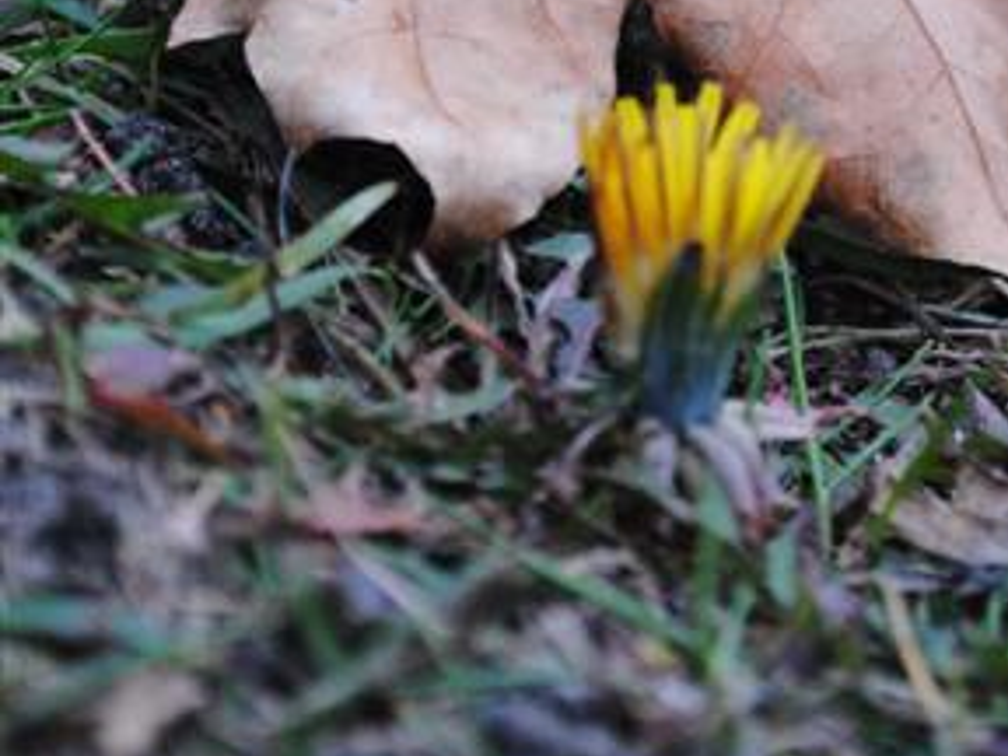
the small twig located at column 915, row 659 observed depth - 12 inches
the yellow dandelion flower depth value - 12 inches
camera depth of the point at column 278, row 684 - 11 inches
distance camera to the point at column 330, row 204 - 13 inches
